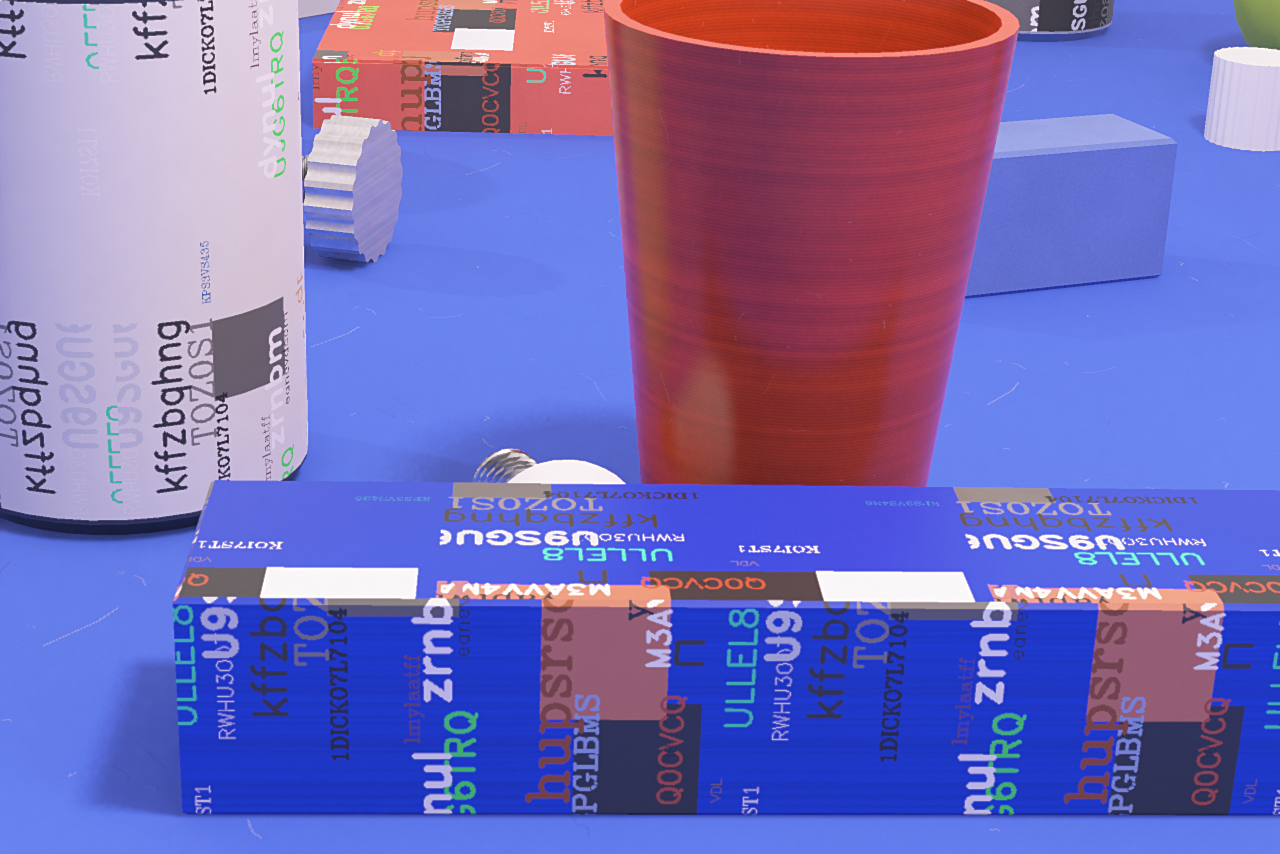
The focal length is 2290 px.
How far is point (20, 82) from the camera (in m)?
0.411
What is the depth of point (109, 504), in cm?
44.1
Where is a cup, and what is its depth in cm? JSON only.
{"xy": [799, 227], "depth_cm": 39.1}
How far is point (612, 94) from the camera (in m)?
0.411
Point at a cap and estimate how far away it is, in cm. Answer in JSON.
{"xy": [1245, 99], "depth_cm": 75.7}
